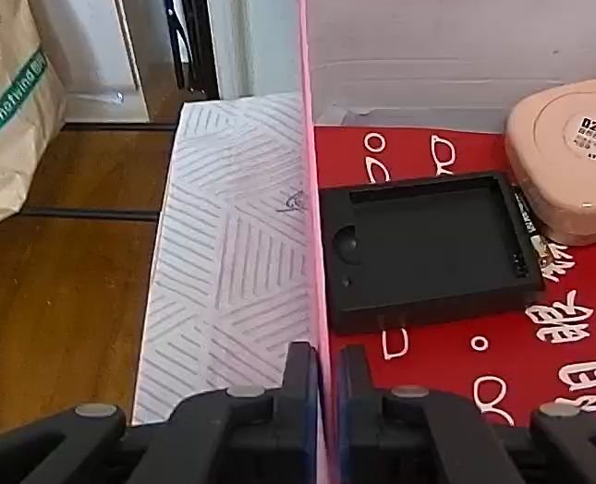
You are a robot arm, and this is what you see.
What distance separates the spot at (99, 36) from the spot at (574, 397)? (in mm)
~1150 millimetres
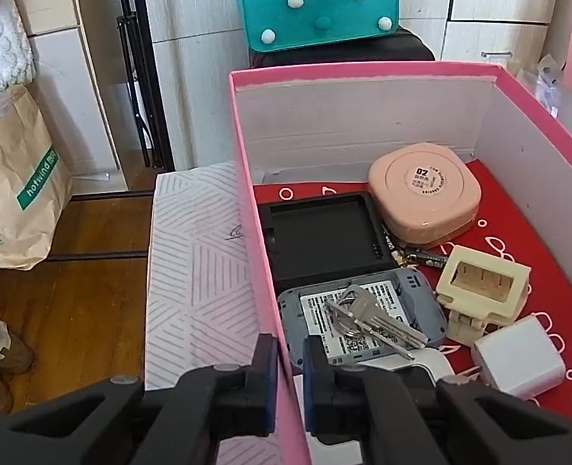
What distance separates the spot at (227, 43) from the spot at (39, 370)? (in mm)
~855 millimetres
